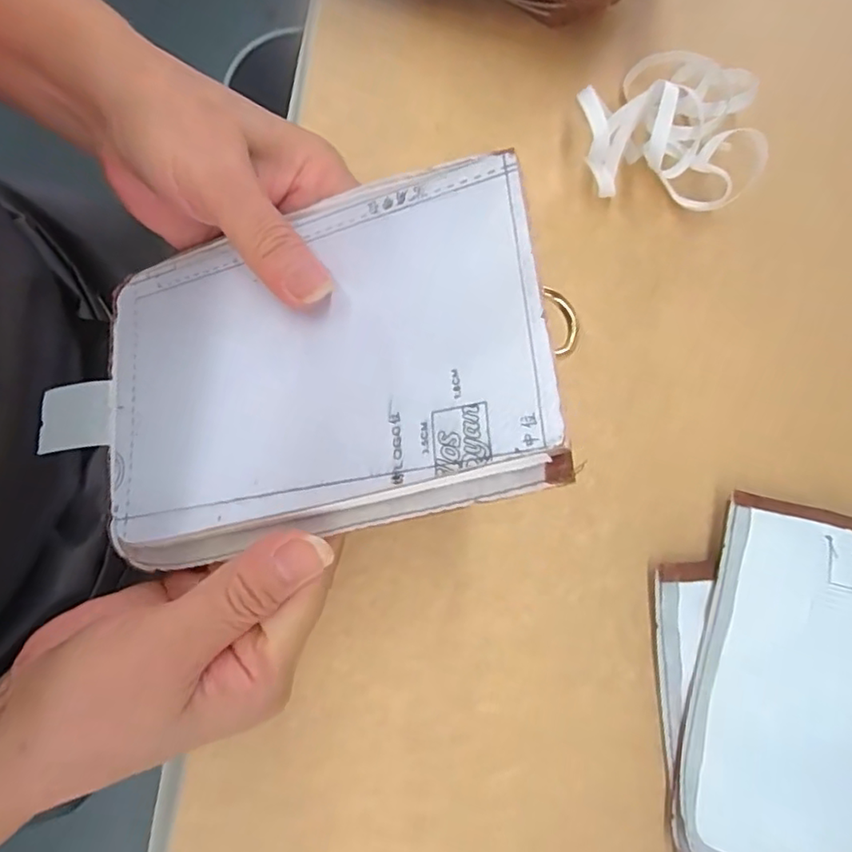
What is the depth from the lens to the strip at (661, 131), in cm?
35.6
